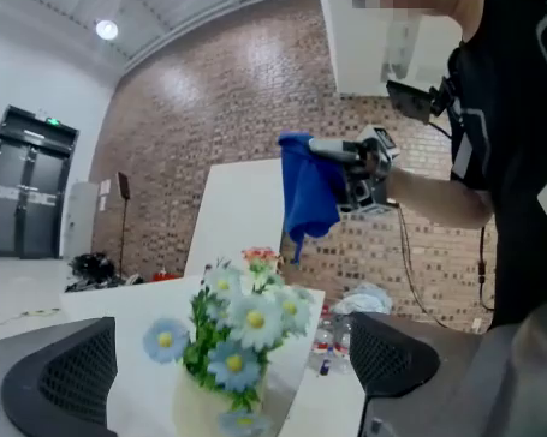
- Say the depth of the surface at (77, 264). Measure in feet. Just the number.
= 6.5
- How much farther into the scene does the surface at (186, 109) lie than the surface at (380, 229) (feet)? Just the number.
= 2.8
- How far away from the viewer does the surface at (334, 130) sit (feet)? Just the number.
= 5.9
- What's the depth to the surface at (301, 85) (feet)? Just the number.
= 6.5
